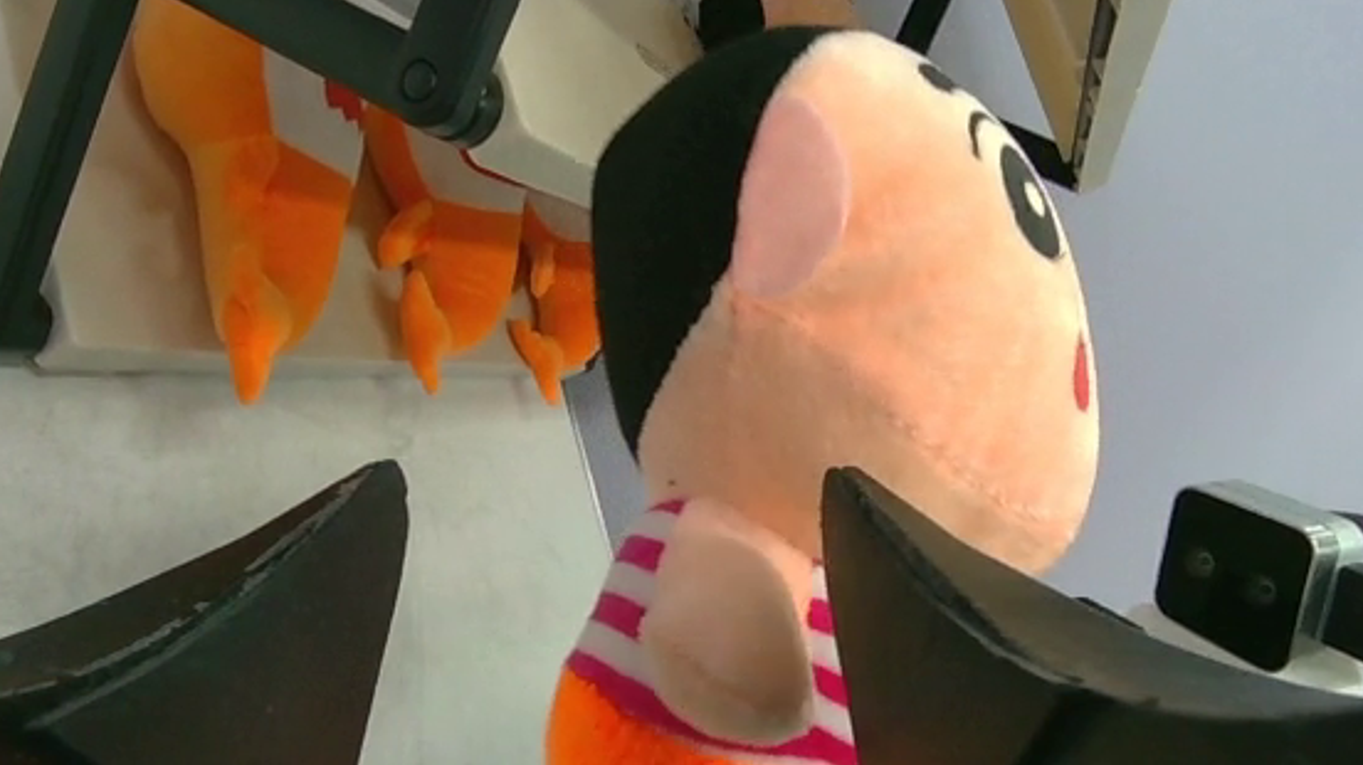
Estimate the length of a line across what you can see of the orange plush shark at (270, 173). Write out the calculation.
Actual span ≈ 8.1 cm
Edge pixels: (195, 197), (362, 145)
Apparent span = √((362 − 195)² + (197 − 145)²) = 175 px
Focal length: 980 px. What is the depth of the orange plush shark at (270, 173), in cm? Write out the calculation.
Depth = focal length × actual span / apparent span = 980 × 8.1 / 175 = 45.4 cm
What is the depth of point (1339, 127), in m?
0.65
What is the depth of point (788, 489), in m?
0.17
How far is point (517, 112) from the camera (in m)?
0.30
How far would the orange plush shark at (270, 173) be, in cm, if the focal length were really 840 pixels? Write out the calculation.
Depth = focal length × actual span / apparent span = 840 × 8.1 / 175 = 38.9 cm
